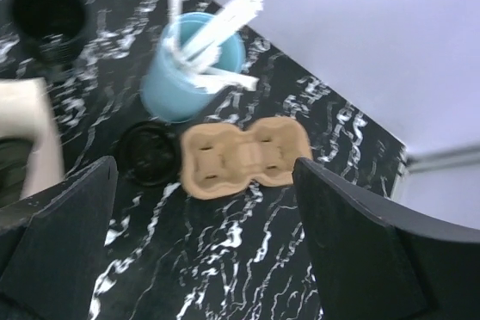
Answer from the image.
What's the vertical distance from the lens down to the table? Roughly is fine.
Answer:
512 millimeters
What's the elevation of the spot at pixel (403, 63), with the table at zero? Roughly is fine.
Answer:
152 millimeters
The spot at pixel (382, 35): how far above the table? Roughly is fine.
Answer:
167 millimeters
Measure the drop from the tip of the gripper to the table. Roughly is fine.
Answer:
372 millimeters
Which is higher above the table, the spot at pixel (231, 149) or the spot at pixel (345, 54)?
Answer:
the spot at pixel (345, 54)
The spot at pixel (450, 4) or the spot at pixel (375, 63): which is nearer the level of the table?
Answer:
the spot at pixel (375, 63)
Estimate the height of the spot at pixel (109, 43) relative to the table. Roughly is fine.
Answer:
0 millimeters
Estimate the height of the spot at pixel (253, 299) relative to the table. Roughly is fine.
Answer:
0 millimeters
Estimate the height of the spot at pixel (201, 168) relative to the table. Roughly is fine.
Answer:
24 millimeters
